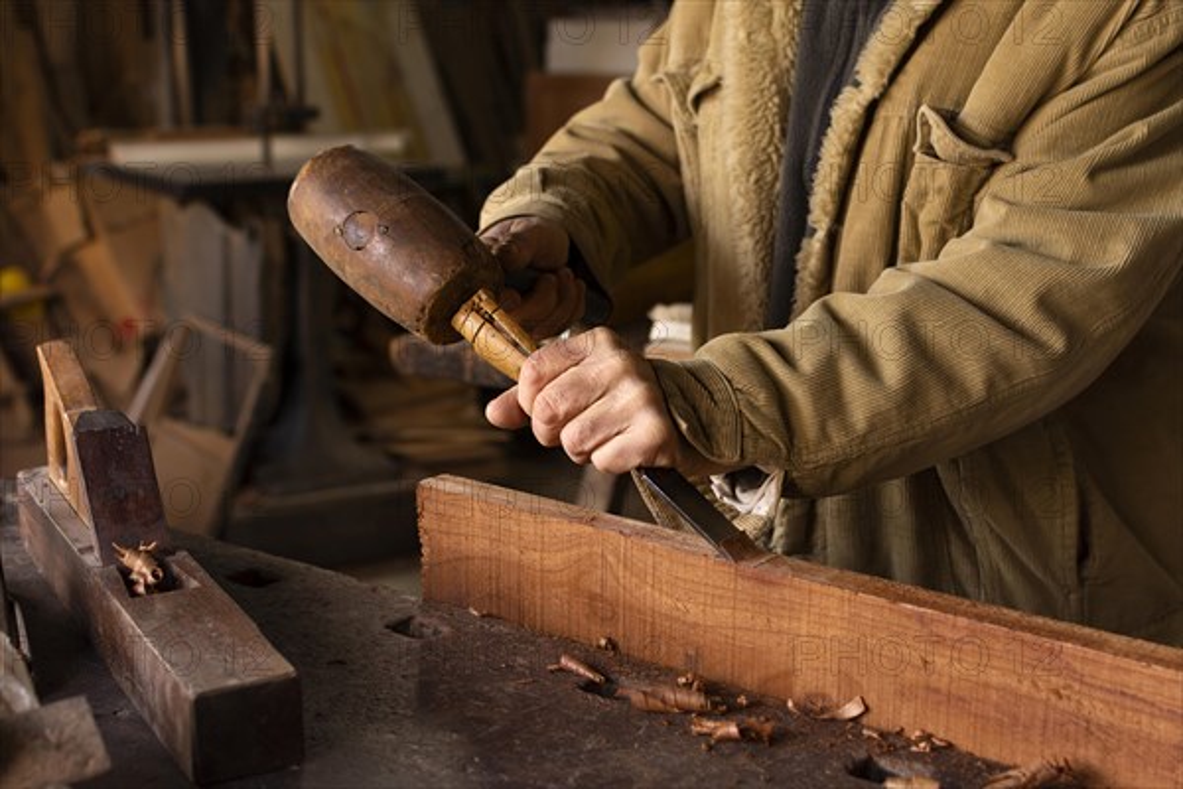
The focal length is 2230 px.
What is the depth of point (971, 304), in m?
1.79
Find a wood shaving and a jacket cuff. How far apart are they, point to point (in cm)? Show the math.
Wood shaving: at (667, 699), depth ≈ 169.1 cm
Jacket cuff: at (702, 407), depth ≈ 170.6 cm
Difference in the image plane ≈ 22.3 cm
Depth difference = 170.6 − 169.1 = 1.5 cm
Distance = √(difference in the image plane² + depth difference²) = √(22.3² + 1.5²) = 22.4 cm
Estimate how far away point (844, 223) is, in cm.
201.4
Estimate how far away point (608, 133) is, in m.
2.28
